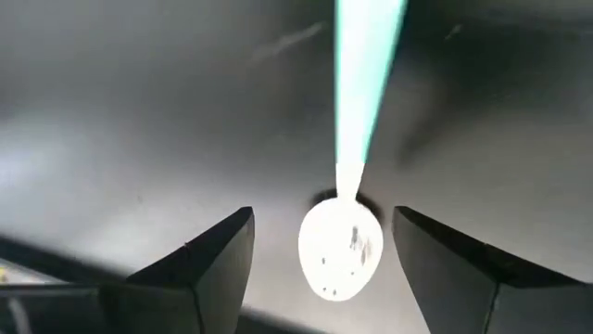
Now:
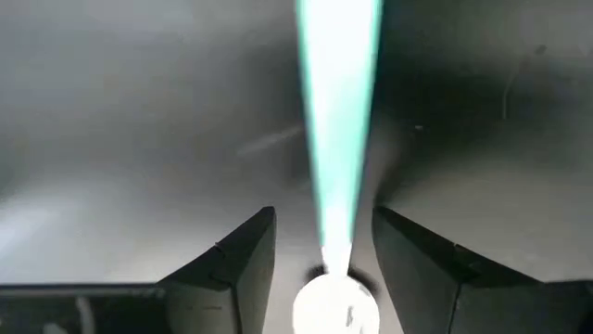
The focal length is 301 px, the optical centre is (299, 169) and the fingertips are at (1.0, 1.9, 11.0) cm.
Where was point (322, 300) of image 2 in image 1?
[328, 225]
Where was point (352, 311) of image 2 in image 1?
[356, 233]
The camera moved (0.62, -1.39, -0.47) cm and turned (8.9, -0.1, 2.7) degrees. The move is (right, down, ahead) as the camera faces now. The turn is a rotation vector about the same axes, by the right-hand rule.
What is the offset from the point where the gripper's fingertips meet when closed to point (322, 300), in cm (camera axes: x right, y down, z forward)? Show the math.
Match in image 1: (328, 225)
Lens distortion: small
Corrected for the turn = (328, 225) rotated by (-8.9, 0.1, -2.7) degrees = (334, 274)
Disparity in y = 274 - 300 = -26 px
Pixels from centre = 274 - 169 = 105 px
Depth = (focal length * move down - pixels from centre * move ahead) / disparity = (301 * (-1.39) - 105 * (-0.47)) / (-26) = (-418.39 - (-49.35)) / (-26) = -369.04 / (-26) = 14.2 cm
Right of the camera = (x - centre x) * depth / focal length = (322 - 299) * 14.2 / 301 = 1.1 cm
Down from the camera = (y - centre y) * depth / focal length = (300 - 169) * 14.2 / 301 = 6.2 cm
Offset = (right, down, depth) - fingertips = (1.1, 6.2, 14.2) - (1.0, 1.9, 11.0) = (0.1, 4.3, 3.2) cm
If I closed now, would that point be between the fingertips? no
